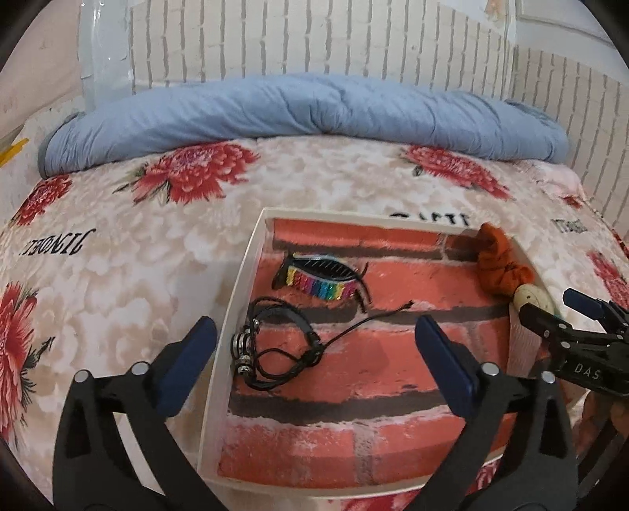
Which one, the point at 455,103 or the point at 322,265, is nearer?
the point at 322,265

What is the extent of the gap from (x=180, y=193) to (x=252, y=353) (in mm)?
291

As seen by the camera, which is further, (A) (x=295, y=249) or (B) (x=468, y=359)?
(A) (x=295, y=249)

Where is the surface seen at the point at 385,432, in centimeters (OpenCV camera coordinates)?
(4.7, 12.2, 12.3)

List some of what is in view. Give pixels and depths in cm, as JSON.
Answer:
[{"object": "red brick-print floor", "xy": [373, 360], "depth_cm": 16.5}, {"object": "rolled blue quilt", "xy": [307, 114], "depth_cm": 50.0}]

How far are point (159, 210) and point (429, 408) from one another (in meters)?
0.383

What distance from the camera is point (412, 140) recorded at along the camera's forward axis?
554mm

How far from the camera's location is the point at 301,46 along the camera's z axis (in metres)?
0.680

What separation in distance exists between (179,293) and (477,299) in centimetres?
29.5

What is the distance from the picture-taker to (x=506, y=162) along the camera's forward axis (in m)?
0.617

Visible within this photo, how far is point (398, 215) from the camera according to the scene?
0.308 m

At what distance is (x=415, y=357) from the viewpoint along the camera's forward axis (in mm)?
166

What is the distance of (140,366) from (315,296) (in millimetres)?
157

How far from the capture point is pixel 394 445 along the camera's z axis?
116mm

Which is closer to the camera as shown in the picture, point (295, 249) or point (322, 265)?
point (322, 265)

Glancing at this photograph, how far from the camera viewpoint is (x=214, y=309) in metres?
0.189

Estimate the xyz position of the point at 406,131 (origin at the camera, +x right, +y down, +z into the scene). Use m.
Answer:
(0.234, -0.303, 0.534)

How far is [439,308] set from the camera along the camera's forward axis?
0.663 feet
